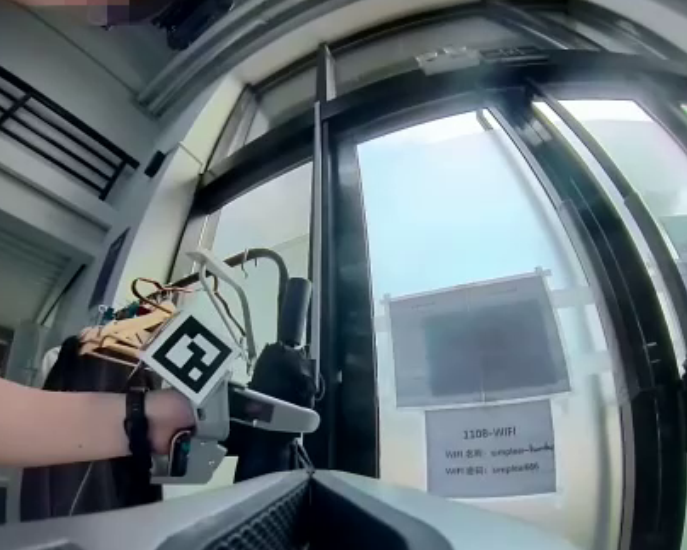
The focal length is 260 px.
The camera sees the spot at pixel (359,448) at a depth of 54 cm.
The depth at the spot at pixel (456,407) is 52 cm.
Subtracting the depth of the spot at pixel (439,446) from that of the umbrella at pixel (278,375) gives -23 cm.
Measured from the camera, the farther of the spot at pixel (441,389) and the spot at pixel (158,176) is the spot at pixel (158,176).
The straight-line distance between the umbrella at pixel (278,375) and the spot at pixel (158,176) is 165 cm.
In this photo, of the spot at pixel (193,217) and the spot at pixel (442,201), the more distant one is the spot at pixel (193,217).
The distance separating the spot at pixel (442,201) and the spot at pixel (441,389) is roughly 58 cm.
